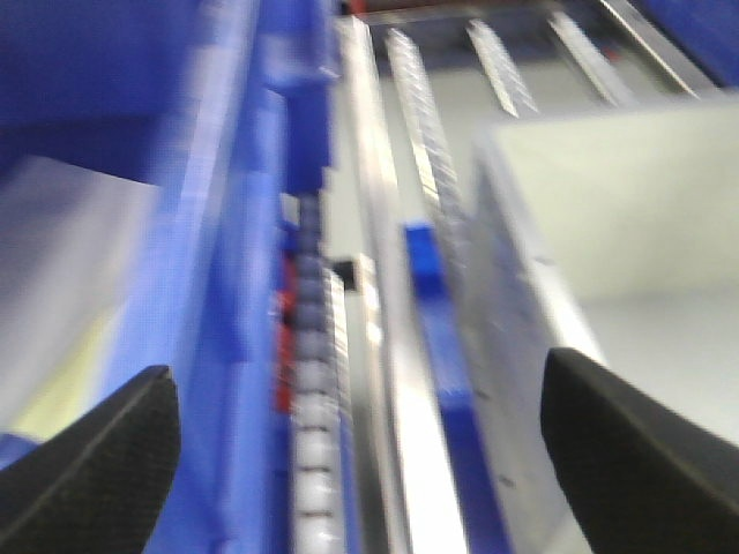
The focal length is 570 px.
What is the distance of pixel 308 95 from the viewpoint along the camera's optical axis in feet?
2.00

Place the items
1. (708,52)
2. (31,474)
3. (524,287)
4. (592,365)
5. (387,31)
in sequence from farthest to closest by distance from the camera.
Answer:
1. (387,31)
2. (708,52)
3. (524,287)
4. (592,365)
5. (31,474)

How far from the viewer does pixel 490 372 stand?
0.47m

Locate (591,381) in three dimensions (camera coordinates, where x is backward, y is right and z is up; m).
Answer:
(-0.103, 0.042, -0.023)

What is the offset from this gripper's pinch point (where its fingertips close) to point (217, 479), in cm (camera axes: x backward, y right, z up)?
(-13.8, -6.1, -7.2)

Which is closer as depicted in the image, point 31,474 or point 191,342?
point 31,474

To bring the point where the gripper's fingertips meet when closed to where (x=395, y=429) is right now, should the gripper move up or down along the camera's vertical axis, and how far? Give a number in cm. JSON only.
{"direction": "down", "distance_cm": 11.3}

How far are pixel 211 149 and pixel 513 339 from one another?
24.2cm

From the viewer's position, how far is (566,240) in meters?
0.48

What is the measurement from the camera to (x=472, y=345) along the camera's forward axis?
518mm

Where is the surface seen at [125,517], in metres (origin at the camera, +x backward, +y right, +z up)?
(-0.097, -0.038, -0.045)

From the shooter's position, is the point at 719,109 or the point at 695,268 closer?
the point at 719,109

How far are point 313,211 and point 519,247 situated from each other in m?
0.39

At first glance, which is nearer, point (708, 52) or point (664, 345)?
point (664, 345)

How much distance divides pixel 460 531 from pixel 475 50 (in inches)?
34.52

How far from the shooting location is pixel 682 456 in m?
0.08

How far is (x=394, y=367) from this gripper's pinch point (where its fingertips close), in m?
0.38

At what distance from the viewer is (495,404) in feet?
1.50

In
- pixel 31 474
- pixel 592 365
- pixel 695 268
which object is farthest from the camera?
pixel 695 268

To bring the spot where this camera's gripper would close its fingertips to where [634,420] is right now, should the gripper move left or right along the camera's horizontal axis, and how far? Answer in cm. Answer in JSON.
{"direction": "right", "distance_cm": 4.3}

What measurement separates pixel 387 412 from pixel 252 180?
220 mm

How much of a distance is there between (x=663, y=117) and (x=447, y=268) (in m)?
0.26

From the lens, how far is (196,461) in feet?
0.73

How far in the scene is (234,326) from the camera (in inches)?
12.06

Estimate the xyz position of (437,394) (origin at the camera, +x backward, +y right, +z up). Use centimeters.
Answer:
(-47.9, 6.8, -12.0)

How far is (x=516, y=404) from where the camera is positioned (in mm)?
399

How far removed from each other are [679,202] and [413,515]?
1.045 feet
